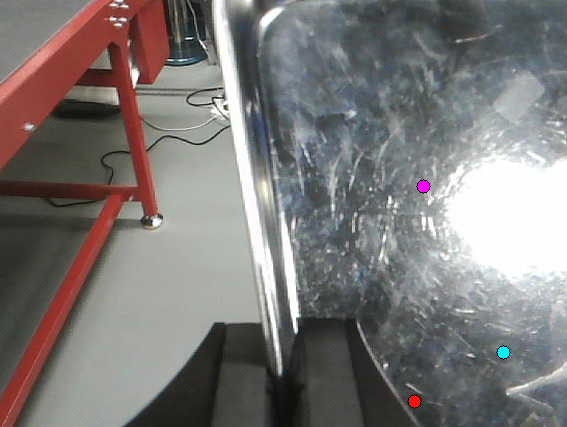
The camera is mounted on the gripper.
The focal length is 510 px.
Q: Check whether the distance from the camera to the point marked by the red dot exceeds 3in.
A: Yes.
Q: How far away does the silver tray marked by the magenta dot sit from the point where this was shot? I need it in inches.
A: ~6.4in.
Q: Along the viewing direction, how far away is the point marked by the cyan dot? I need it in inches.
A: ~6.3in.
